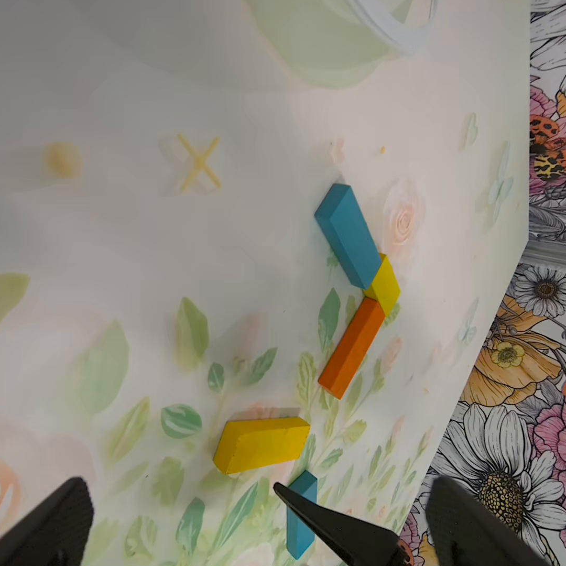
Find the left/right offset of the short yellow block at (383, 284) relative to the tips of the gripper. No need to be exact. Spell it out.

Right by four inches

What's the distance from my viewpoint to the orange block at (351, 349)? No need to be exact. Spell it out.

Twelve inches

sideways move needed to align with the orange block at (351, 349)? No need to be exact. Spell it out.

Right by three inches

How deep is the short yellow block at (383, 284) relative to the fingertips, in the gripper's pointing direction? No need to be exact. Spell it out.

Nine inches

